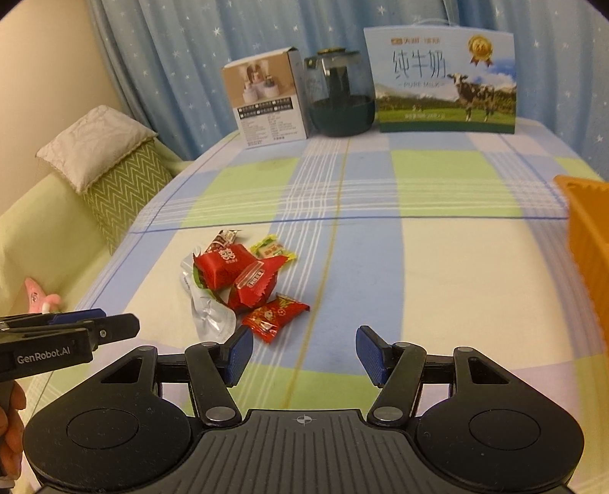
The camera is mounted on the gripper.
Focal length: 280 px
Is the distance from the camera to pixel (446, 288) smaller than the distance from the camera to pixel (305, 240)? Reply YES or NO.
YES.

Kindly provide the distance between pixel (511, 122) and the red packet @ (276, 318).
Pixel (511, 122) and the red packet @ (276, 318) sit about 536 millimetres from each other.

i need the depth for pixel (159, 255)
Pixel (159, 255) appears at a camera distance of 348 millimetres.

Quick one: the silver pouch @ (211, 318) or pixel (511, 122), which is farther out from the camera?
Comparing the silver pouch @ (211, 318) and pixel (511, 122), the more distant object is pixel (511, 122).

